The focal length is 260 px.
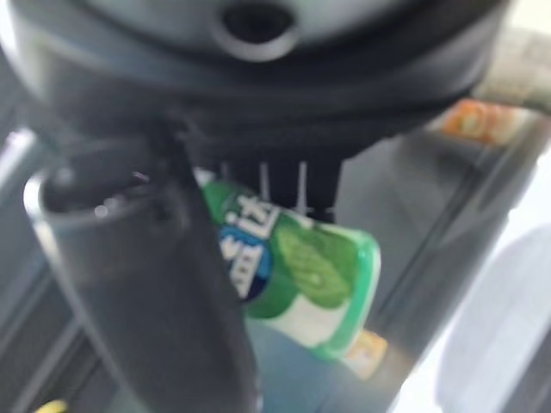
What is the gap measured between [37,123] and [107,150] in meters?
0.038

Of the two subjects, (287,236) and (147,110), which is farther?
(287,236)

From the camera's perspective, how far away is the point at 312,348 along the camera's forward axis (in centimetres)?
8.2

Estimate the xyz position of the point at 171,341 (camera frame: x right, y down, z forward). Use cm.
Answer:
(-2.2, 2.7, 5.6)

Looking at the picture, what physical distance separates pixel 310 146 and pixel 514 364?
0.129m

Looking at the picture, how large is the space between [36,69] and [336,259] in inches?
3.15

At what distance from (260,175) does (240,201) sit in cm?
2.4

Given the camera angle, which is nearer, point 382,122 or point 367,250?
point 382,122

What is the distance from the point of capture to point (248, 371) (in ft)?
0.217

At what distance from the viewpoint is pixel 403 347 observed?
18.1 cm

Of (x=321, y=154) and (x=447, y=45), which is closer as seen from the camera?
(x=447, y=45)

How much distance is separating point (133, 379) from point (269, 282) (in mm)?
40

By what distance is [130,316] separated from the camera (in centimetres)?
5.3

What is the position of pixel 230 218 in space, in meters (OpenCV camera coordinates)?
(-0.014, 0.001, 0.082)

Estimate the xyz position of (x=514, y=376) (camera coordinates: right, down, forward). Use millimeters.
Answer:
(101, 68, 107)

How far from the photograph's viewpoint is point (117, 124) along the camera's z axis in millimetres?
52

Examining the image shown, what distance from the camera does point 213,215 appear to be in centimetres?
8.2

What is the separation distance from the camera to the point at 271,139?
0.063 metres

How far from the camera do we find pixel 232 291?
0.063m

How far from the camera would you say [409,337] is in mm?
181

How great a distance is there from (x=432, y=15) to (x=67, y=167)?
71mm
